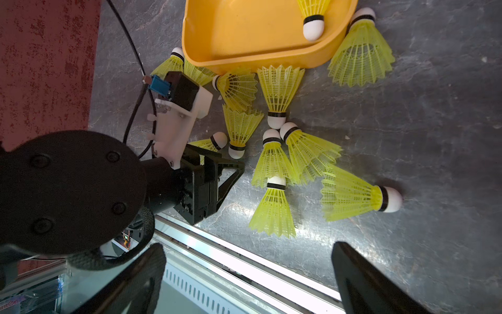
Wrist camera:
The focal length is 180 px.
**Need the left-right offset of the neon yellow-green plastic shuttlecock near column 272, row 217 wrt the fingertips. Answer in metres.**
0.031m right

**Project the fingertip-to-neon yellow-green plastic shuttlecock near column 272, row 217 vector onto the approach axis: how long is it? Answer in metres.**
0.108m

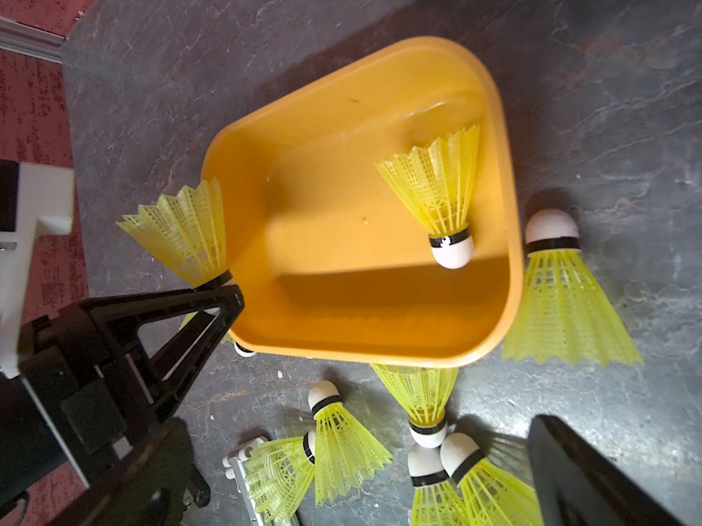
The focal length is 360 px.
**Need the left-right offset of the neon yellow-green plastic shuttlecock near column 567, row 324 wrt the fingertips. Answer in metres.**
0.099m right

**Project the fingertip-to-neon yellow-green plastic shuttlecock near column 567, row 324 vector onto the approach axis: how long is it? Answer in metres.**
0.073m

